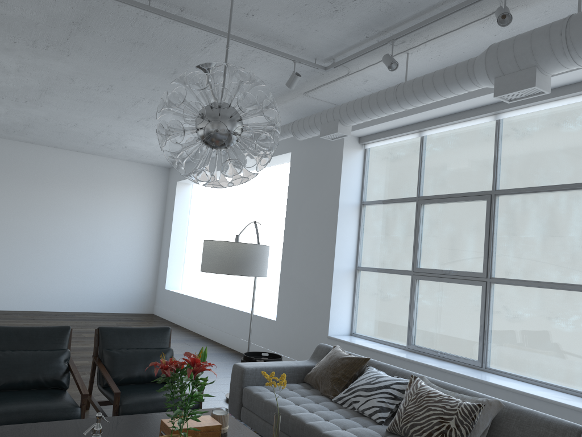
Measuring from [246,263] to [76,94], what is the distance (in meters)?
4.42

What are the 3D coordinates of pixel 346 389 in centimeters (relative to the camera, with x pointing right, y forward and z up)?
(40, 358, -121)

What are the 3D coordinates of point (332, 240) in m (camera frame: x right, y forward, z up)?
(0.48, 5.85, -0.26)

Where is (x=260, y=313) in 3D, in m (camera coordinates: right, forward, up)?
(-0.46, 7.45, -1.40)

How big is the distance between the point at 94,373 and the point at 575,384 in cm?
1691

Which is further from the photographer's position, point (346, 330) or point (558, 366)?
point (558, 366)

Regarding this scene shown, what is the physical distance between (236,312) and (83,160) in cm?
503

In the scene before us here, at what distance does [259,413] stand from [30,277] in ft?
25.6

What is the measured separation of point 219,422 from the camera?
2.77 metres

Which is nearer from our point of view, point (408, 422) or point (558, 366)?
point (408, 422)

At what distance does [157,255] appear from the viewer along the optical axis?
11.1m

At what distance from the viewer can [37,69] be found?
18.1 feet

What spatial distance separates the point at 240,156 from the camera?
8255 millimetres

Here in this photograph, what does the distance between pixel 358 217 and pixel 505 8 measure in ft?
10.6

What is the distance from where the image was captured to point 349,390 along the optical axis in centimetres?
356

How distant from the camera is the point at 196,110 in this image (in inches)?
80.0

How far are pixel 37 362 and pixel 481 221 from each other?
52.3 ft

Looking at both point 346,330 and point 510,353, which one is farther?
point 510,353

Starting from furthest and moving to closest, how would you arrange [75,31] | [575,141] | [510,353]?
[575,141]
[510,353]
[75,31]

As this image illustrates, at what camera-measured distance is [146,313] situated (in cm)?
1091

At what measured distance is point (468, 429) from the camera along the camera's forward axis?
270 centimetres

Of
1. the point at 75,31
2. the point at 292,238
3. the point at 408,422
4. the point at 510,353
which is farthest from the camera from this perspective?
the point at 510,353

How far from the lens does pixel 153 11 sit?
12.4 feet
